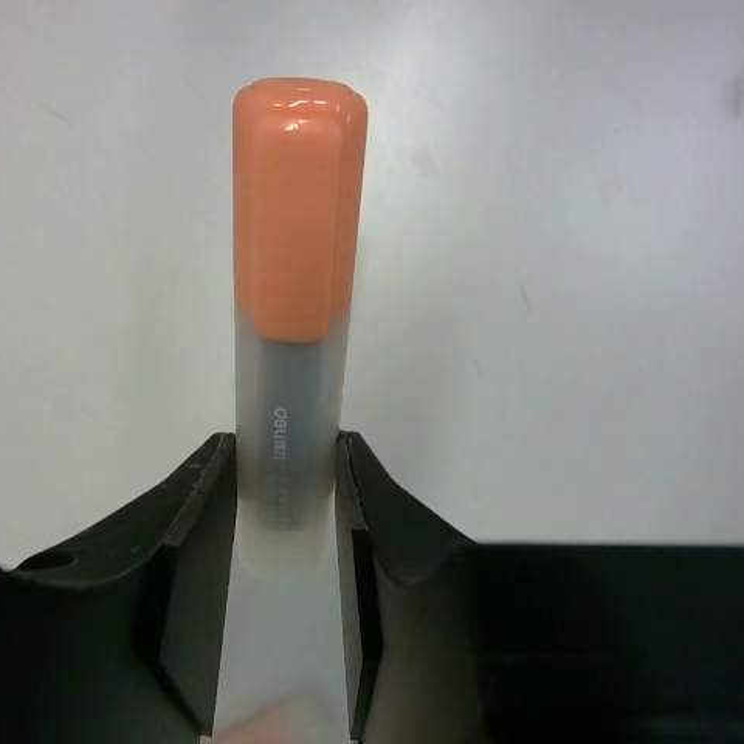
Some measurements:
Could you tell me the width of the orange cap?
Around 2.1 centimeters across.
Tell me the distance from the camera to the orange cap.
I'd estimate 9.2 centimeters.
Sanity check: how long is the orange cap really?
About 4.3 centimeters.
